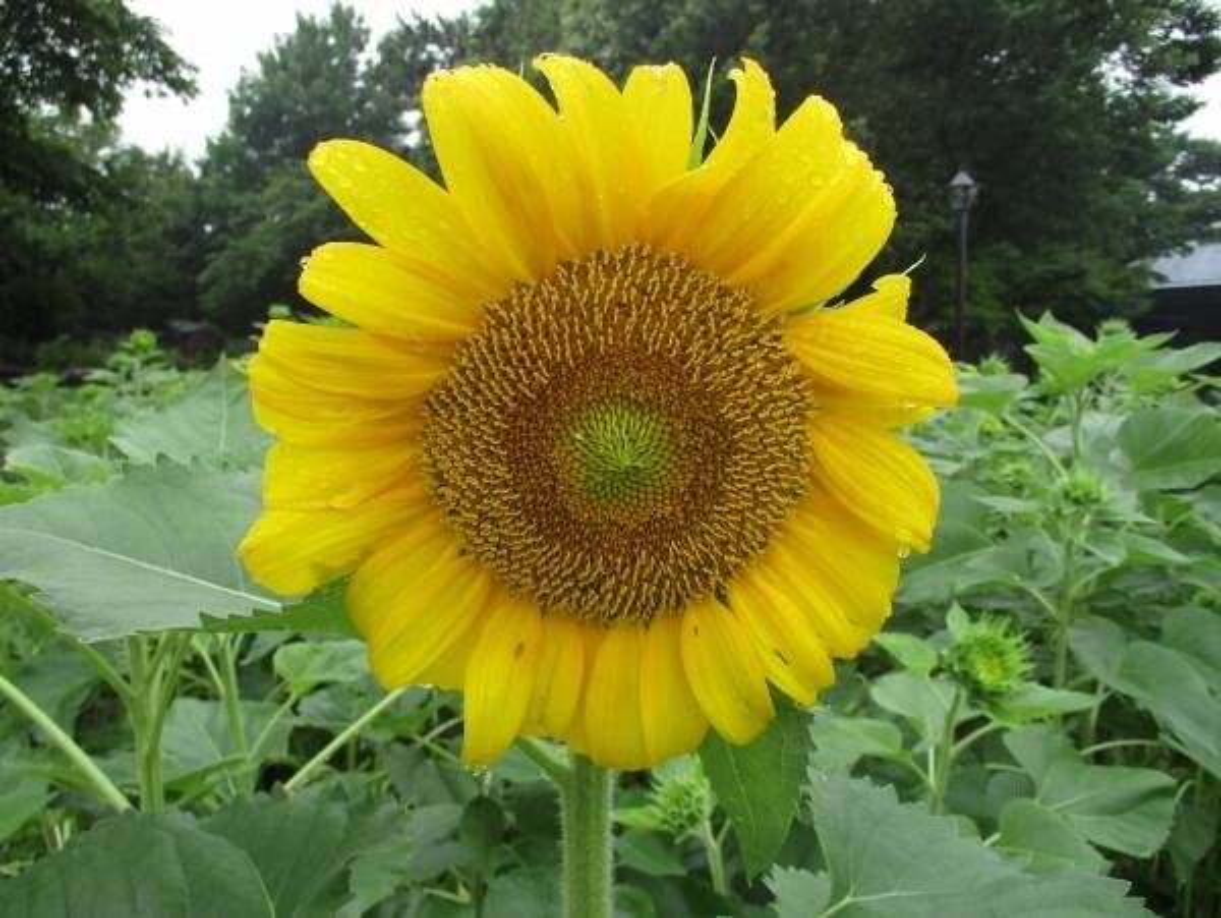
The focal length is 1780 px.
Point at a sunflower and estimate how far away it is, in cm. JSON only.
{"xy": [601, 410], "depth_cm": 64.9}
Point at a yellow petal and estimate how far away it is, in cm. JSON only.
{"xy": [507, 167], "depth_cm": 58.7}
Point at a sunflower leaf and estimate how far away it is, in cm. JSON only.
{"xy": [760, 784], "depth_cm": 61.4}
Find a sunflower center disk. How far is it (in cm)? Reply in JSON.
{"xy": [619, 438], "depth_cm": 65.3}
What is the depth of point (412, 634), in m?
0.616
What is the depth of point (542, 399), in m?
0.644
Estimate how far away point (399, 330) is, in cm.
60.3
